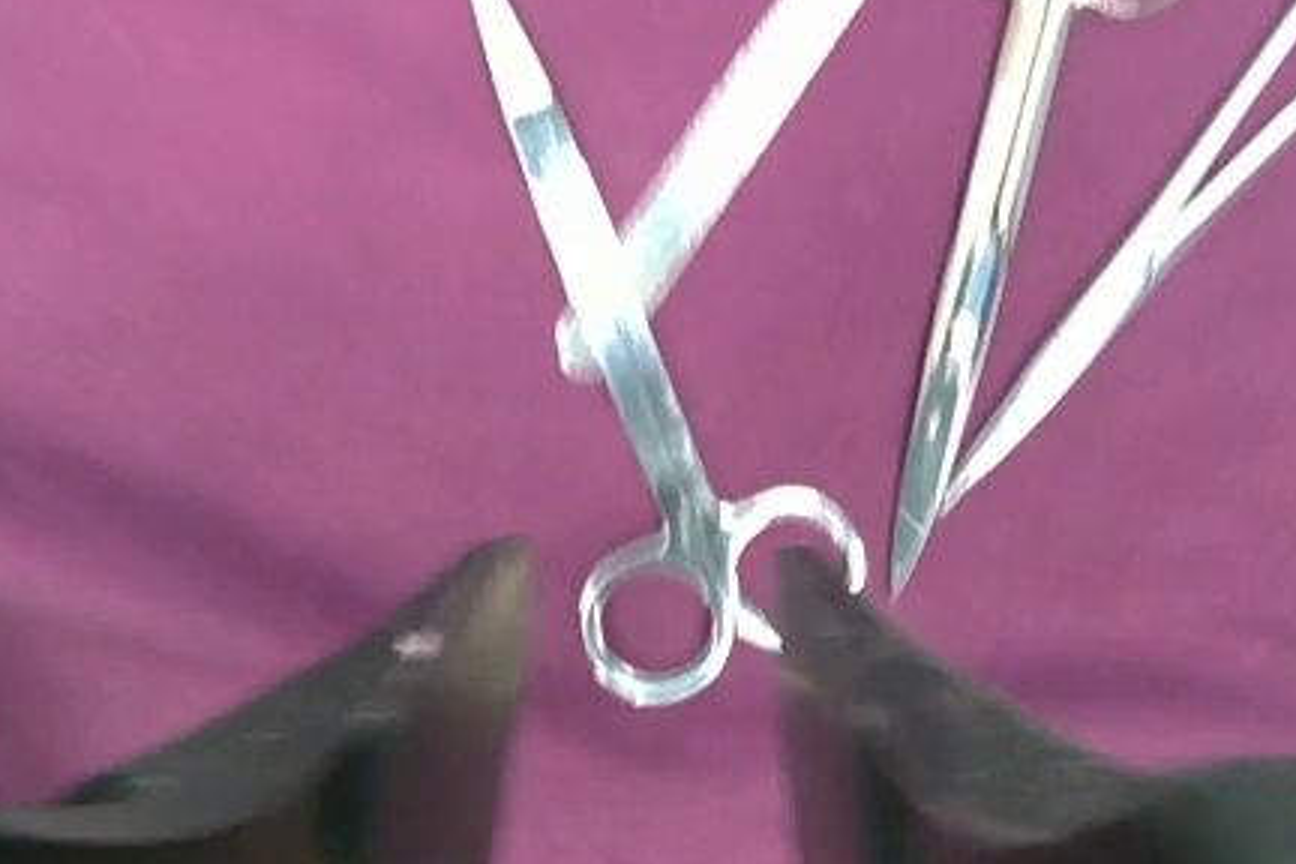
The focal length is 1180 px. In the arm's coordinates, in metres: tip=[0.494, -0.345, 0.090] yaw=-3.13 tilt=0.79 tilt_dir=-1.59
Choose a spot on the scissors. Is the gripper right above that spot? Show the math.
Scissors: pixel (706, 529)
Going straight down, the gripper lands at: (648, 488)
Offset right in the image: about 0.011 m
Offset up in the image: about -0.007 m
Image right, in the arm's axes = (cos(yaw), sin(yaw)) = (cos(-3.13), sin(-3.13)) = (-1.000, -0.012)
Image up, in the arm's axes = (-sin(yaw), cos(yaw)) = (0.012, -1.000)
Move = offset right * image right + offset up * image up = 0.011 * (-1.000, -0.012) + (-0.007) * (0.012, -1.000) = (-0.011, 0.007) m
New position = tip + move = (0.494, -0.345) + (-0.011, 0.007) = (0.483, -0.338) m
Distance to move = sqrt((-0.011)^2 + 0.007^2) = 0.013 m
Lined up (within 0.02 m)? 0.013 < 0.02, so yes
